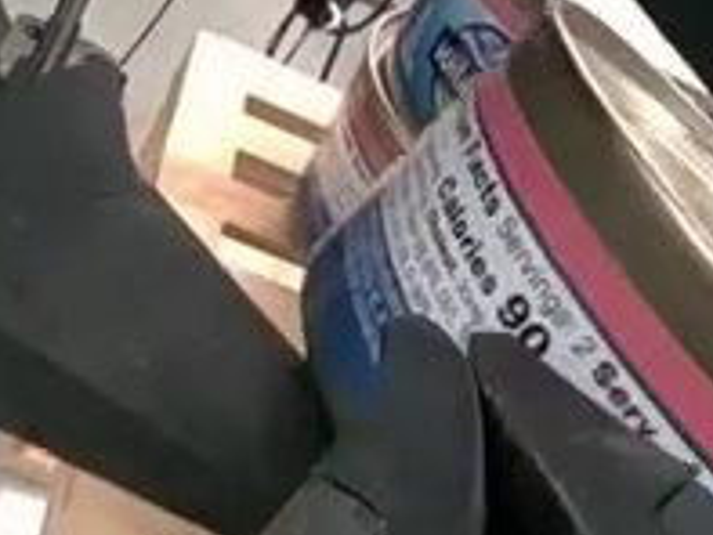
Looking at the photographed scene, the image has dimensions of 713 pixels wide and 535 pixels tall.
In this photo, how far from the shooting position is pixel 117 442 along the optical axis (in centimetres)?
12.1

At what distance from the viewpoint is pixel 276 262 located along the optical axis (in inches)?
9.51

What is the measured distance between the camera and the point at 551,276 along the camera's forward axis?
0.124m

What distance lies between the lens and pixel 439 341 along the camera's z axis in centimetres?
10.5

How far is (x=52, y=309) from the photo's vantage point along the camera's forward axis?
0.120 meters

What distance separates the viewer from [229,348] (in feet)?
0.427

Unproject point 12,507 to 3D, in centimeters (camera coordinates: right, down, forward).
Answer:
(-10.7, 7.4, 36.7)

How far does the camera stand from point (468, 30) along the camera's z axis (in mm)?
207

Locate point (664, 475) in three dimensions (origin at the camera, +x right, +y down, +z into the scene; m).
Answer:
(0.020, 0.013, 0.077)

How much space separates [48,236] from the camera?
125 mm

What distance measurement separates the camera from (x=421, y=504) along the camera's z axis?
7.2 cm
